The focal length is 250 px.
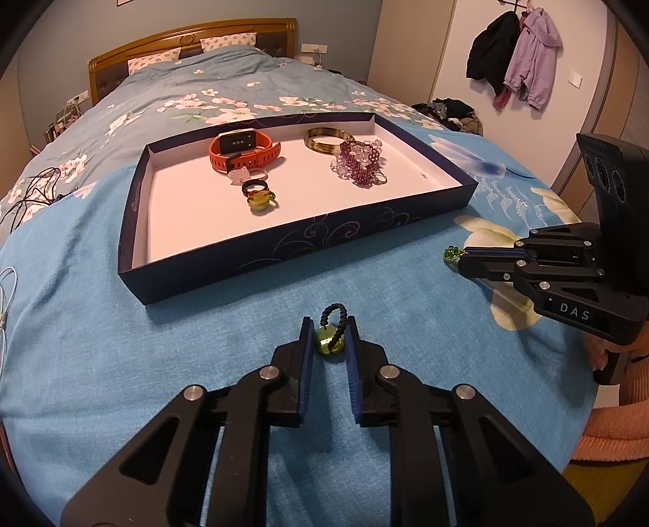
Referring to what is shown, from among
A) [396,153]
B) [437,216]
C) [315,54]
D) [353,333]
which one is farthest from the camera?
[315,54]

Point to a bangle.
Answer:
(324, 140)

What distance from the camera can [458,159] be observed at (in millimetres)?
315

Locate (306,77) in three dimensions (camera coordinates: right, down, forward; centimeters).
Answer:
(-10.3, -90.7, 98.8)

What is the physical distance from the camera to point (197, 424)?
53 millimetres

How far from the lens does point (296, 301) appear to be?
0.460ft

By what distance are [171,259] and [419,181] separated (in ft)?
0.789

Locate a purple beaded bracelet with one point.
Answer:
(360,162)

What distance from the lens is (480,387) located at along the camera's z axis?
0.114 meters

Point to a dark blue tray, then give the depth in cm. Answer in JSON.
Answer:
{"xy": [283, 251], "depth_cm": 14.9}

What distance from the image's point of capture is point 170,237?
15.7 centimetres

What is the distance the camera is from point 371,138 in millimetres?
309

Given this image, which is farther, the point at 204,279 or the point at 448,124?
the point at 448,124

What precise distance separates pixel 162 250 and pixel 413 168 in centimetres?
26.6

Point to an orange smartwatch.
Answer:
(243, 152)

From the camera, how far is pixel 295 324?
131 millimetres

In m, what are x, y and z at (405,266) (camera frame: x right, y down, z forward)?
(0.054, 0.004, 0.167)

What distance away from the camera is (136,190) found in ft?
0.503

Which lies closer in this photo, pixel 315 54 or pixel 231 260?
pixel 231 260

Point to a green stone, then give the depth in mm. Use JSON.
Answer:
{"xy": [327, 336], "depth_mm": 121}

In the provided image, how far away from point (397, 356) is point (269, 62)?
6.150ft

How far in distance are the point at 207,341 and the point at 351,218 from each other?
11.2 cm
